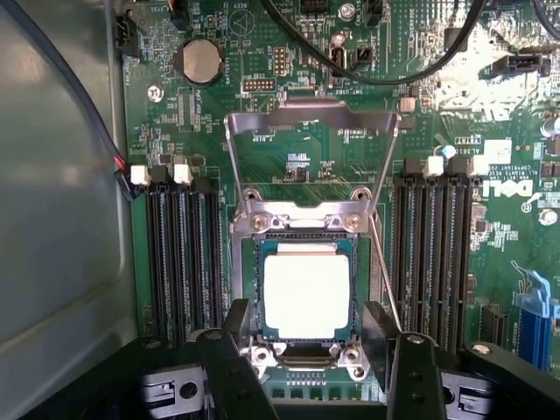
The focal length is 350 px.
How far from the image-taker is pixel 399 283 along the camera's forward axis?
0.176 meters

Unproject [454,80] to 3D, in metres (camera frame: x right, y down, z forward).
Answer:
(0.085, -0.065, 0.166)

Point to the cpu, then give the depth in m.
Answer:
(308, 296), 0.172 m

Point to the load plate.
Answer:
(311,118)

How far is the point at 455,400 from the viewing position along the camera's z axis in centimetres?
9.3

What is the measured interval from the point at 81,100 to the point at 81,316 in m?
0.090

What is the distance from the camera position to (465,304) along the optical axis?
0.579ft

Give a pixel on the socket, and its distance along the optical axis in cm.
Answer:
(303, 219), 16.9 cm

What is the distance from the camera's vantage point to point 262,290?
6.89 inches

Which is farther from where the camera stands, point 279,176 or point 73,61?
point 279,176

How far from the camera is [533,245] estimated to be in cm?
17.4

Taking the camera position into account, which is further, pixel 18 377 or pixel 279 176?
pixel 279 176

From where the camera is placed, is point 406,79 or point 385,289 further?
point 385,289

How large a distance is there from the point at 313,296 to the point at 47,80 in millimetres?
143

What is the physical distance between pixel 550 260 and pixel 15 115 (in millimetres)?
239

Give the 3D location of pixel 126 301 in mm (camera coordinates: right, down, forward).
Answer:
(-80, 46, 180)

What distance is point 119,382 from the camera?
3.22 inches

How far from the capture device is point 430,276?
17.5 cm

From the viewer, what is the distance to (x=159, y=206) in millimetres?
175
